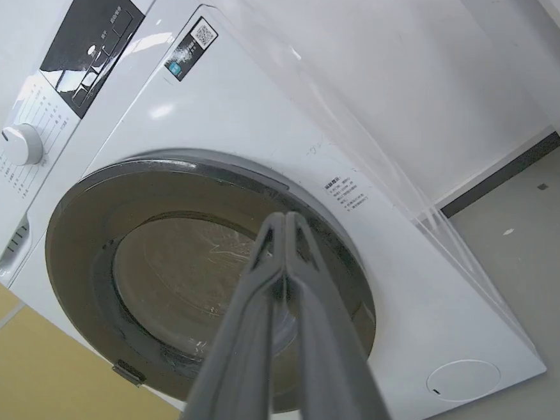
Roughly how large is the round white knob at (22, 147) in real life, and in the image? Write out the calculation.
Physical size ≈ 5.6 cm
Opposite edges: (20, 125), (25, 165)
Apparent size = √((25 − 20)² + (165 − 125)²) = 40 px
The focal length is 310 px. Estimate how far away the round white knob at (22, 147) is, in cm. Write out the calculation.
Depth = focal length × physical size ÷ apparent size = 310 × 5.6 ÷ 40 = 43.4 cm
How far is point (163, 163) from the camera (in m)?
0.36
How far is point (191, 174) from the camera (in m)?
0.35
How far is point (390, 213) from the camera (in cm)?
38.0
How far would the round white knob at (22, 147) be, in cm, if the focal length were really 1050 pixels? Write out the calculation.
Depth = focal length × physical size ÷ apparent size = 1050 × 5.6 ÷ 40 = 147.0 cm
